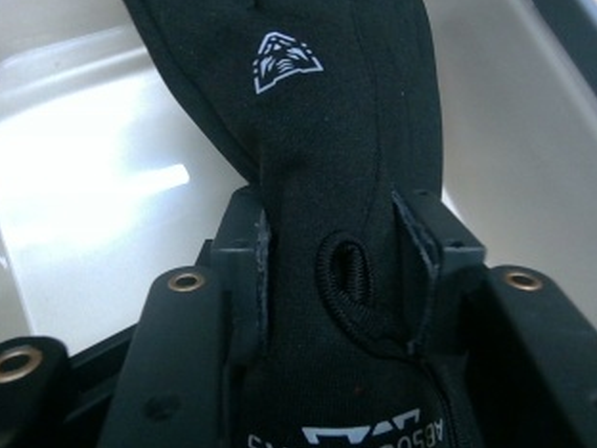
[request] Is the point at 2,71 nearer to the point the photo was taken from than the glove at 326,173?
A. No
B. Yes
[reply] A. No
